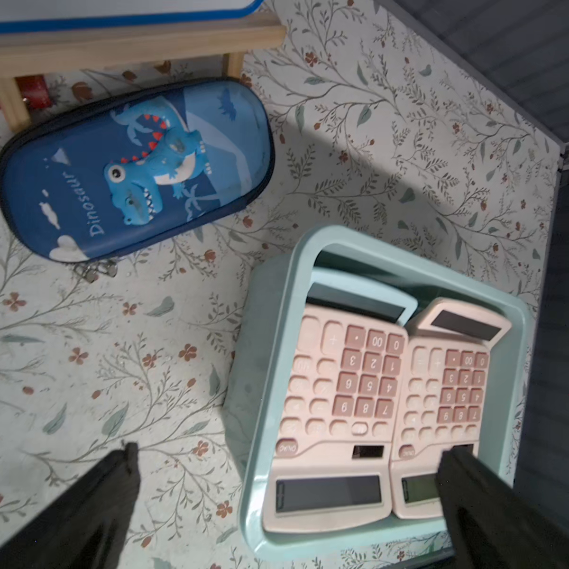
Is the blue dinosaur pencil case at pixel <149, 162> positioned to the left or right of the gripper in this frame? left
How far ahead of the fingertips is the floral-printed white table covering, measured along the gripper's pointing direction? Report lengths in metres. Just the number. 0.136
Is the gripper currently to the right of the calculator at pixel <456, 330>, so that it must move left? no
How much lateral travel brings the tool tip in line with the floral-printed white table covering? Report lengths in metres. 0.222 to the left
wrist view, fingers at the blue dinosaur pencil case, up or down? up
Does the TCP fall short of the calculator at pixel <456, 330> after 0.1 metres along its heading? yes
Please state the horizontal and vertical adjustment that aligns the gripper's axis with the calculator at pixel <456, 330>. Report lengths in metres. 0.167 to the right and 0.089 down
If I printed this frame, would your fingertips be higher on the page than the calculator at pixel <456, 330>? no
